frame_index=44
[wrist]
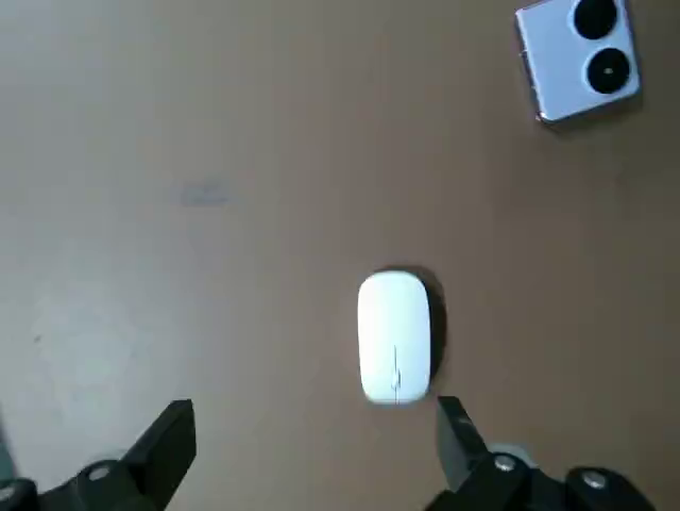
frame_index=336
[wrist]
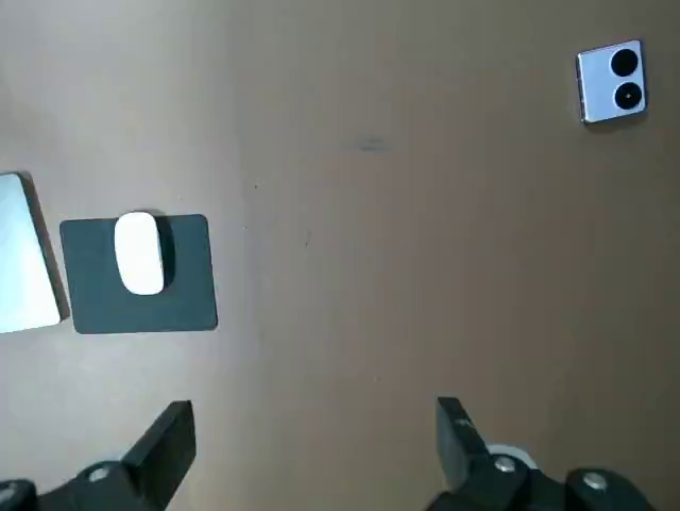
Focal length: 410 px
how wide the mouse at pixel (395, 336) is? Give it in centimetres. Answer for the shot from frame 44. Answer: 5.8 centimetres
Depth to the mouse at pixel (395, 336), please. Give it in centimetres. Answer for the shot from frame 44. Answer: 33.1 centimetres
